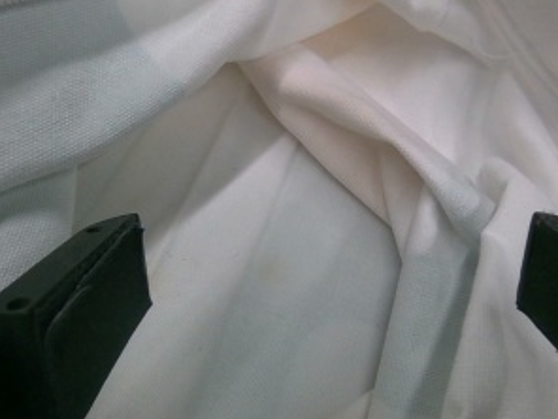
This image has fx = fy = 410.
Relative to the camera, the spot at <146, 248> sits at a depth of 15.8 centimetres.
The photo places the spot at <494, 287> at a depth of 12.1 centimetres.
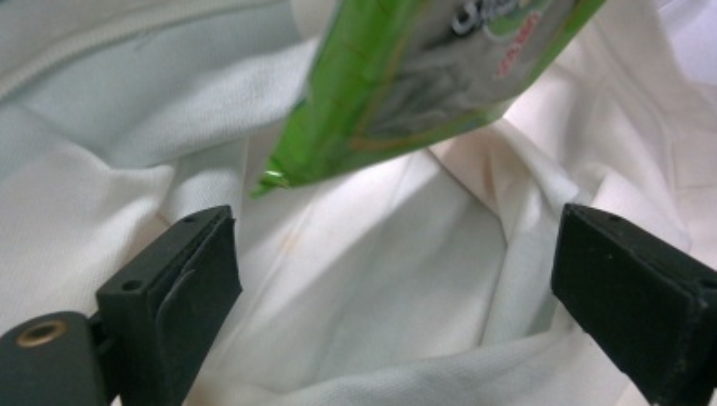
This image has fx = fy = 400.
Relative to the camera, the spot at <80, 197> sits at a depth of 10.6 centimetres.
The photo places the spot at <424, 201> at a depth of 19.7 centimetres.
